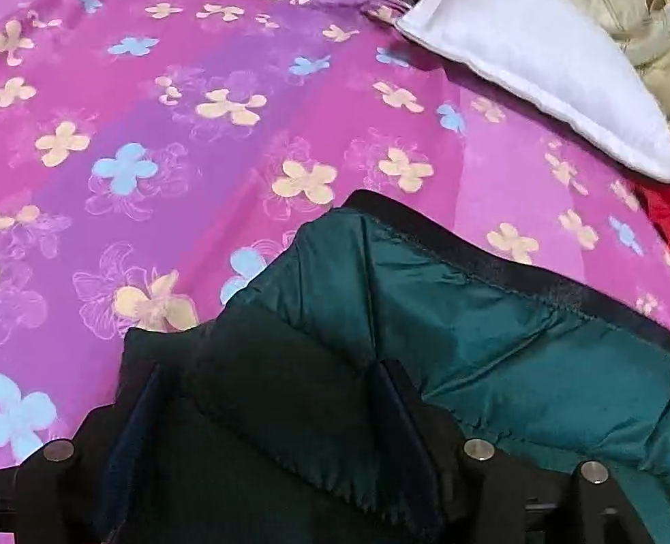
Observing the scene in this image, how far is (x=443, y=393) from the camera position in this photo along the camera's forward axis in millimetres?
127

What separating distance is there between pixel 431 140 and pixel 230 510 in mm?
280

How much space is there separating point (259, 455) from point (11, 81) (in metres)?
0.325

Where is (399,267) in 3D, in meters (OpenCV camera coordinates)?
(0.020, -0.001, 0.131)

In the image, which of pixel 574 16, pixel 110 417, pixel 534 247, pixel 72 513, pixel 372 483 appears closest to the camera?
pixel 72 513

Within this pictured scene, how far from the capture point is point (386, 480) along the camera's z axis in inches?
4.07

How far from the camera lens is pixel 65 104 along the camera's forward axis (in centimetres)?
22.9

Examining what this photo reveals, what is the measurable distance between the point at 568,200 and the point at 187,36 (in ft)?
1.187

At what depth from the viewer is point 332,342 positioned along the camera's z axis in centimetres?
12.7

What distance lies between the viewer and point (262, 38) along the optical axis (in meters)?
0.332

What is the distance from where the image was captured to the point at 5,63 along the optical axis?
0.233 m

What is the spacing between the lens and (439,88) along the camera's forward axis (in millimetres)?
348

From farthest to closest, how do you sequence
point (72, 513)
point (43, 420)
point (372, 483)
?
point (43, 420)
point (372, 483)
point (72, 513)

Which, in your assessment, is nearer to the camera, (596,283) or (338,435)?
(338,435)

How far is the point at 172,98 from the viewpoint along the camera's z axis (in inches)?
10.10

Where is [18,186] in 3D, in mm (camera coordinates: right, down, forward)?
(-178, -49, 185)

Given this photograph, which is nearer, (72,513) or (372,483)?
(72,513)

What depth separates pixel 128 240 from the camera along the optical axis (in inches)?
7.42

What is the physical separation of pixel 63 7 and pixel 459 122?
39.0 cm

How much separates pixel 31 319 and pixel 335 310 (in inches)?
5.40

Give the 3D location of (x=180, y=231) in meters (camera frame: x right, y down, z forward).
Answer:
(-0.077, -0.021, 0.200)

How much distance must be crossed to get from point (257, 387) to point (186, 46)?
0.306 metres

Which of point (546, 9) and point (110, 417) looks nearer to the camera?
point (110, 417)
